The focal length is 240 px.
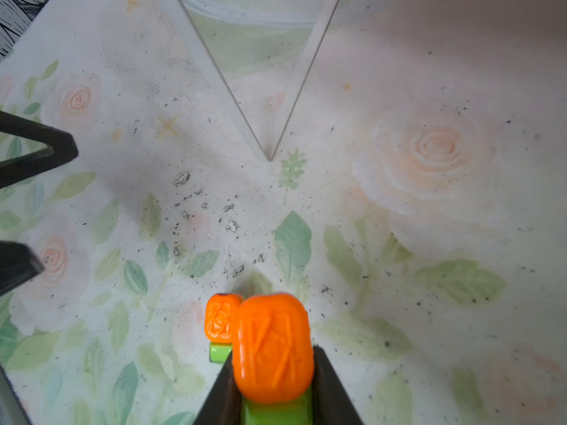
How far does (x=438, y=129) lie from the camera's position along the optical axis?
0.624ft

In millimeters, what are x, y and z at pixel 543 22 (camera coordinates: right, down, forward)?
(197, -135, 194)

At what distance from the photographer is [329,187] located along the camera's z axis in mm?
196

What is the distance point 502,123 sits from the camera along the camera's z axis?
18.2 cm

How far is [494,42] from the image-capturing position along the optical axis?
0.20 metres

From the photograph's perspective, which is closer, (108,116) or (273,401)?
(273,401)

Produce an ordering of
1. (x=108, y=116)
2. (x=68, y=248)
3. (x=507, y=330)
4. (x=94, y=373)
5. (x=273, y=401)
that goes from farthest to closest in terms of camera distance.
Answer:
1. (x=108, y=116)
2. (x=68, y=248)
3. (x=94, y=373)
4. (x=507, y=330)
5. (x=273, y=401)

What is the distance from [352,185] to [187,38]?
13.9cm

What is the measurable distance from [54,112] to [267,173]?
0.29m

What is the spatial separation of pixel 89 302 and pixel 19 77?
1.051 feet

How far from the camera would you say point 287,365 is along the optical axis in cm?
6.6

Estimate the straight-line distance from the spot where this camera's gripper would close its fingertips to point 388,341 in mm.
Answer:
106

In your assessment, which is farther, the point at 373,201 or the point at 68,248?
the point at 68,248

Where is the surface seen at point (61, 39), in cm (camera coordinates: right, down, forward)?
(-29.5, -21.4, 32.0)

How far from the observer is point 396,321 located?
0.536 ft

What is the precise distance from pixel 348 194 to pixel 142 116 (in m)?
0.23

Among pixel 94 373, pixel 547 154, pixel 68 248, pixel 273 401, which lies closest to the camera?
pixel 273 401

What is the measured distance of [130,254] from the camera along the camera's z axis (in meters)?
0.22

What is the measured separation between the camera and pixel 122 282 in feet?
0.70

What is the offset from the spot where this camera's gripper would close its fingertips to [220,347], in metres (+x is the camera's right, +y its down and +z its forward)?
(-0.038, 0.028, 0.060)

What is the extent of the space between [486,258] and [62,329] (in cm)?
35.9

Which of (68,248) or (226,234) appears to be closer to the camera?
(226,234)

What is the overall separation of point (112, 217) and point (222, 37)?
8.25 inches

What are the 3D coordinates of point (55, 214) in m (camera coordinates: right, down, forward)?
(-0.247, 0.002, 0.251)

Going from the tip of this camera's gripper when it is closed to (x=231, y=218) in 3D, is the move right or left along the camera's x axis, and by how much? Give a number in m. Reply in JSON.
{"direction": "left", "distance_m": 0.042}

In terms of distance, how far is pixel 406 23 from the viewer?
0.717 feet

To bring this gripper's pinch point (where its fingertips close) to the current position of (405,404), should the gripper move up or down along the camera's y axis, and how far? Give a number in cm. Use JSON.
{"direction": "down", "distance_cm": 6.2}
